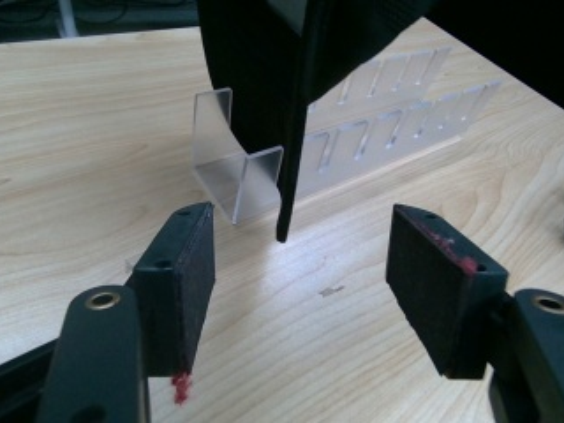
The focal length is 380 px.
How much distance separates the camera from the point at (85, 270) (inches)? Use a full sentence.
The range from the camera to the point at (85, 270) is 9.0in.

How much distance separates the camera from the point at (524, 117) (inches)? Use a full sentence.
The range from the camera to the point at (524, 117) is 19.0in.

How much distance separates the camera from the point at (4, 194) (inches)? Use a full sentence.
The range from the camera to the point at (4, 194) is 9.7in.

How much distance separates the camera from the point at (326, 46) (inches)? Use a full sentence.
The range from the camera to the point at (326, 46) is 6.3in.

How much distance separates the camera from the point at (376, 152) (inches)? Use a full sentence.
The range from the camera to the point at (376, 152) is 12.9in.

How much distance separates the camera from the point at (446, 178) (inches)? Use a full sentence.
The range from the camera to the point at (446, 178) is 14.4in.

